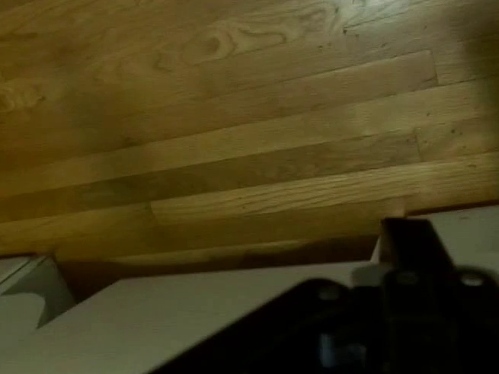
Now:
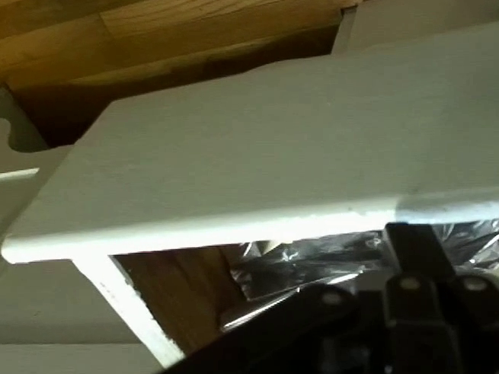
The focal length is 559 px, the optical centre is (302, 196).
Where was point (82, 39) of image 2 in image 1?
[129, 222]
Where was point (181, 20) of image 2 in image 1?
[224, 215]
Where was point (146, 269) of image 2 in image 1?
out of view
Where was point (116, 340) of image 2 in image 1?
out of view
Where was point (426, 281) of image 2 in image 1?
on the gripper
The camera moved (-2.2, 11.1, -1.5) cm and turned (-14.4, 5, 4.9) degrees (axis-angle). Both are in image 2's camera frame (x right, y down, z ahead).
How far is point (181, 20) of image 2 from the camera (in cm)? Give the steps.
Same point in image 1: (224, 215)
Lens distortion: small
Without the rotation = (224, 215) rotated by (14.4, -5, -4.9) degrees = (167, 81)
Parallax in y = 81 - 20 = 61 px
Pixels from centre = 81 - 196 = -115 px
Depth = (focal length * move down - pixels from centre * move ahead) / parallax = (559 * 11.1 - (-115) * (-1.5)) / 61 = (6204.9 - 172.5) / 61 = 6032.4 / 61 = 98.9 cm
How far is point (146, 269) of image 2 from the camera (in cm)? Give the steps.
Same point in image 1: out of view, so can't triangulate
Depth ≈ 26.1 cm
